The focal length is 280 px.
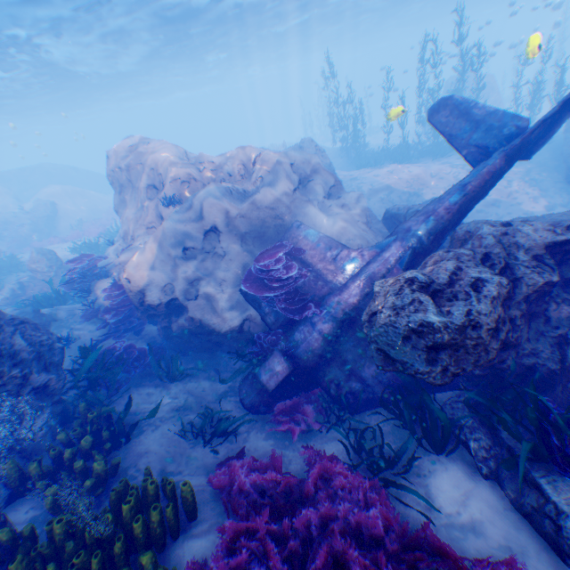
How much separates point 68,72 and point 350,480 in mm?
38317

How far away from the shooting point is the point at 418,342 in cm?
406

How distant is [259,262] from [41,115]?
55572 millimetres

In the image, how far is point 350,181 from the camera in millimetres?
16812

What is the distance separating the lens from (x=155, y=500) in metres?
4.06

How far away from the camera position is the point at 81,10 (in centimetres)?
1662

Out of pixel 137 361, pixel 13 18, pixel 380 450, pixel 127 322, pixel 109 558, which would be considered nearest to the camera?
pixel 109 558

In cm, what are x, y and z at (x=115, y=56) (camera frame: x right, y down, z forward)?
(-1525, -2054, 2562)

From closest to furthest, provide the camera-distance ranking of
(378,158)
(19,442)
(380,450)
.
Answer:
(380,450)
(19,442)
(378,158)

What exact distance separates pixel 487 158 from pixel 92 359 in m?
9.95

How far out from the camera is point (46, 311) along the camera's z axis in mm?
10078

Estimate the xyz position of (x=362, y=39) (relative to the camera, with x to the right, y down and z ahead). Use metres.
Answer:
(13.07, -41.16, 47.81)

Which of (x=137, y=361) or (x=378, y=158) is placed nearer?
(x=137, y=361)

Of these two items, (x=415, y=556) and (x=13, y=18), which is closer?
(x=415, y=556)

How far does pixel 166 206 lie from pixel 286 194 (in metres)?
4.60

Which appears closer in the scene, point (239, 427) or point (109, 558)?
point (109, 558)

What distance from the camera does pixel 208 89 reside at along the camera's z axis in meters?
58.5

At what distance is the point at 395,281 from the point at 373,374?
8.12 ft

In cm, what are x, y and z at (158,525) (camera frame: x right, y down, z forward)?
(-165, 314, 373)

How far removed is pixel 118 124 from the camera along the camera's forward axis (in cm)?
7862

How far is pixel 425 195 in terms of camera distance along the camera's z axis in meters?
15.4

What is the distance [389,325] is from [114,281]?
8850 mm

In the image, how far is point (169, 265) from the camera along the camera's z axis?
27.3ft
